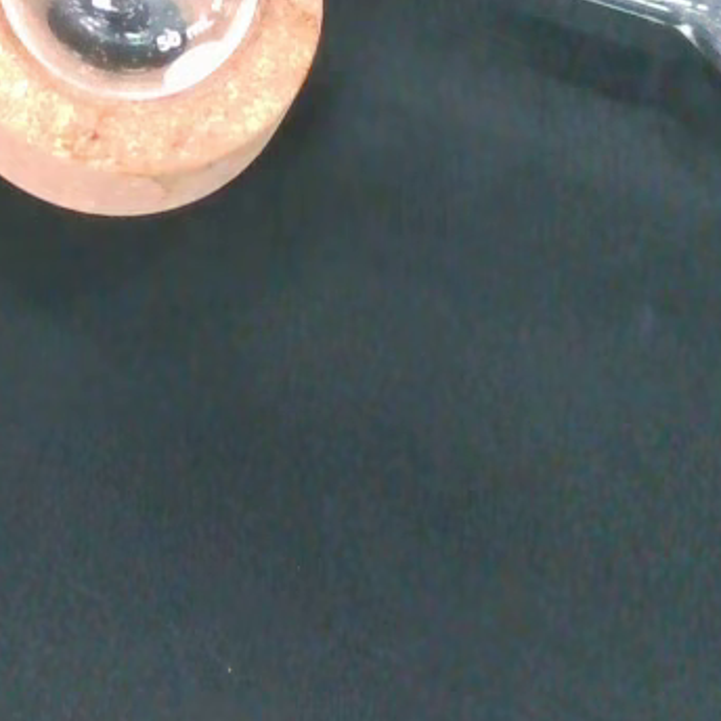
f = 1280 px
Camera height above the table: 25.6 cm
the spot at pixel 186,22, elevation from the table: 3.6 cm
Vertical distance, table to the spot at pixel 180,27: 3.6 cm
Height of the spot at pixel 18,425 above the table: 0.0 cm
